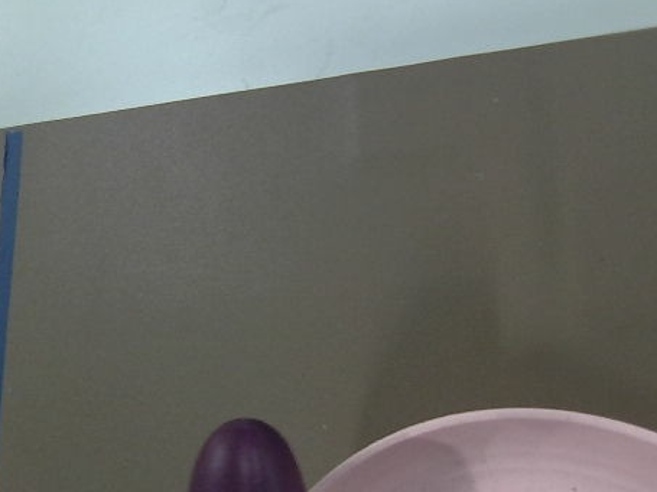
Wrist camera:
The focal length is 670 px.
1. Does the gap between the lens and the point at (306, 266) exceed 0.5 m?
no
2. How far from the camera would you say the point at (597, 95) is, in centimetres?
roughly 23.2 cm
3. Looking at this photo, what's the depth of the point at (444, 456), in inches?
roughly 8.3 in
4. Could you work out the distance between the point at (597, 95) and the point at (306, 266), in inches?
roughly 4.8 in
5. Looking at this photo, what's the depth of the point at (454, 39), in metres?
roughly 0.363 m
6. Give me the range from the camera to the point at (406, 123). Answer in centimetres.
roughly 25.7 cm
